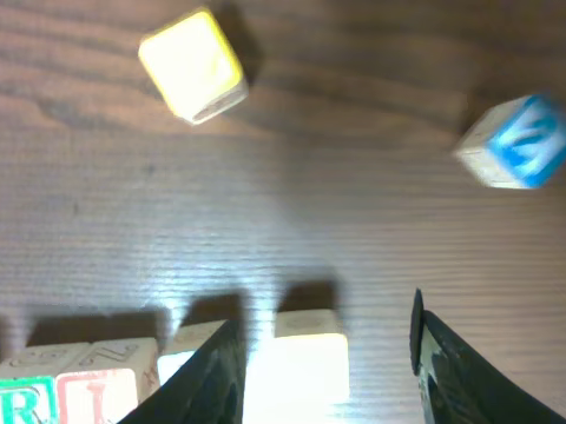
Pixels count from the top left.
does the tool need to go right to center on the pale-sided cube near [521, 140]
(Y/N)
Y

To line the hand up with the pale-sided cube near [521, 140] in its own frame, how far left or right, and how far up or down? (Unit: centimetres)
You'd move 8.4 centimetres right and 3.1 centimetres up.

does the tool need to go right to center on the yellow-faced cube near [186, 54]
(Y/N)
N

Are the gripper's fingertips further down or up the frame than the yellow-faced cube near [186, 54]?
In the frame, the gripper's fingertips appear further down.

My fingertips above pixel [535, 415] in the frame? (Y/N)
Y.

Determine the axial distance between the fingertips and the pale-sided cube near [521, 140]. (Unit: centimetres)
Approx. 8.6 centimetres.

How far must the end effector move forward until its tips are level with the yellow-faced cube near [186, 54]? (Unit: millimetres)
Still 82 millimetres.

